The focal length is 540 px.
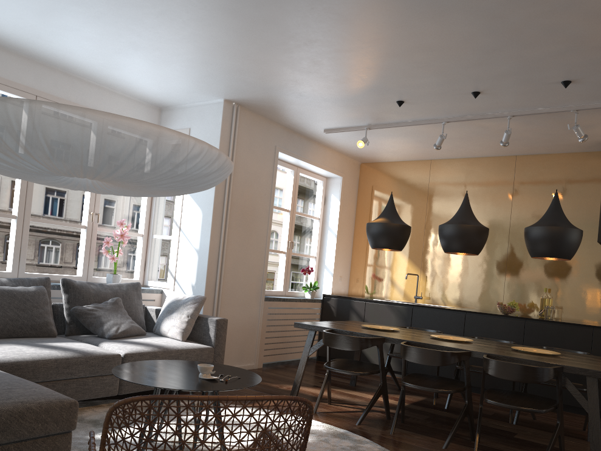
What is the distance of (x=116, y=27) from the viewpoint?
4087mm

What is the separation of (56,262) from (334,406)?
50.3 m

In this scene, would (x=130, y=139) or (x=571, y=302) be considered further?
(x=571, y=302)

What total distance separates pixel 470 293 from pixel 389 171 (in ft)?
6.64

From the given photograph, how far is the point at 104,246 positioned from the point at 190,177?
126 inches

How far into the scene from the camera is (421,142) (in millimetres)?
6407

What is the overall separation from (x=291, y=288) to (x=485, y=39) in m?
49.6

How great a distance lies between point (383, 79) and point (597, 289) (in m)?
3.43

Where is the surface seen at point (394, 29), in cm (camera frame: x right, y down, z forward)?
(62, -130, 370)

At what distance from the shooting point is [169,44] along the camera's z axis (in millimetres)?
4300

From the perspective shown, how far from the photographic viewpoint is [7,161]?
2.31m

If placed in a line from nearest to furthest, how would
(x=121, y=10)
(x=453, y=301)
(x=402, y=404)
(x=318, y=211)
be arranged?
(x=121, y=10)
(x=402, y=404)
(x=453, y=301)
(x=318, y=211)

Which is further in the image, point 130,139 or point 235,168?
point 235,168

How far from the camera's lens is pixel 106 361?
3736 millimetres

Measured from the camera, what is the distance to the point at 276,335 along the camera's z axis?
628 centimetres

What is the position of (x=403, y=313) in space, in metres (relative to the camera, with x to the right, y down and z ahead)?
(1.23, 1.05, 6.36)

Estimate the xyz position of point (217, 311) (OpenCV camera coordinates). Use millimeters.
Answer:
(-847, 880, 5447)

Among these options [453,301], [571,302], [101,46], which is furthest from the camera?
[453,301]

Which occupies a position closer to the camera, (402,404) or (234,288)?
(402,404)

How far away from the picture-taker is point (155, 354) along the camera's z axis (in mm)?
4108

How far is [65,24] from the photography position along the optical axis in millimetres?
4117

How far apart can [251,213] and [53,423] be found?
3.70 m

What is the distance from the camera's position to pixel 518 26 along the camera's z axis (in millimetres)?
3500
